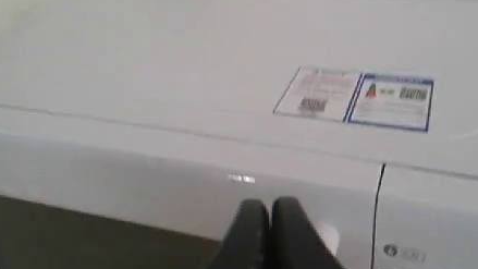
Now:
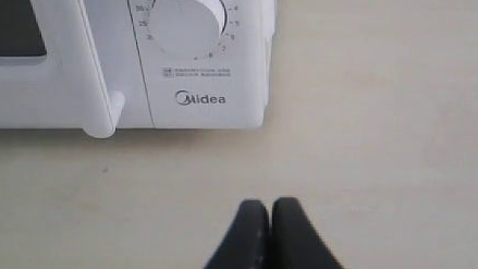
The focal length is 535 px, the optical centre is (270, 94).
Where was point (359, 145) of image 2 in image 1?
out of view
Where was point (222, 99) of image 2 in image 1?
out of view
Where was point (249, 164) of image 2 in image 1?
out of view
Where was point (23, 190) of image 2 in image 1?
out of view
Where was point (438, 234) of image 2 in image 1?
out of view
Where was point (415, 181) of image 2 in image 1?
out of view
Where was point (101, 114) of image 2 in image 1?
out of view
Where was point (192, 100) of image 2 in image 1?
out of view
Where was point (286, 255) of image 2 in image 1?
on the gripper
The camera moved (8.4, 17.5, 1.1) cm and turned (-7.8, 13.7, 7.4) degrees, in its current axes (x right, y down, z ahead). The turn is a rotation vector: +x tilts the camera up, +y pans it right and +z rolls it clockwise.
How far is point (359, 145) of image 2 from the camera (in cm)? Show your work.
In image 1: out of view, so can't triangulate
Estimated depth ≈ 40.0 cm
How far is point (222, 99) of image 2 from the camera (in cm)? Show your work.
In image 1: out of view, so can't triangulate
Estimated depth ≈ 37.4 cm
